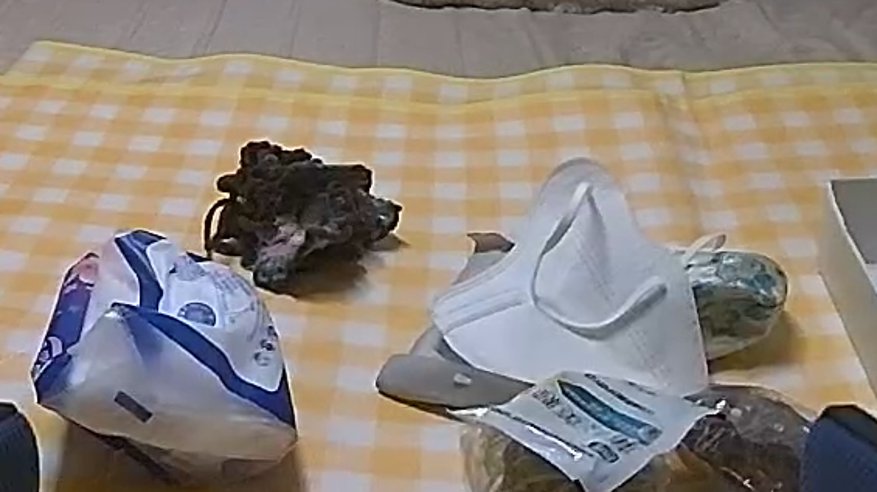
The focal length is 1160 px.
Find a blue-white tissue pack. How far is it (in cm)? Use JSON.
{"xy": [163, 379], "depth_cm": 41.2}
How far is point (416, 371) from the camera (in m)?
0.501
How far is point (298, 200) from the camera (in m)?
0.590
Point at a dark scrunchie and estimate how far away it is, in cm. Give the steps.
Location: (303, 216)
Endpoints: (215, 201), (383, 247)
Size in the image = √((383 − 215)² + (247 − 201)²) = 174 px
Physical size ≈ 9.5 cm
Distance = focal length × physical size / size in the image = 1160 × 9.5 / 174 = 63.3 cm
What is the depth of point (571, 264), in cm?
53.4
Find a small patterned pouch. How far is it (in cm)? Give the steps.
Location: (742, 294)
Endpoints: (728, 248), (754, 345)
Size in the image = √((754 − 728)² + (345 − 248)²) = 100 px
Physical size ≈ 4.6 cm
Distance = focal length × physical size / size in the image = 1160 × 4.6 / 100 = 53.4 cm
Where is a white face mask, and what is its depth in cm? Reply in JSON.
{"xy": [579, 294], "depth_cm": 52.5}
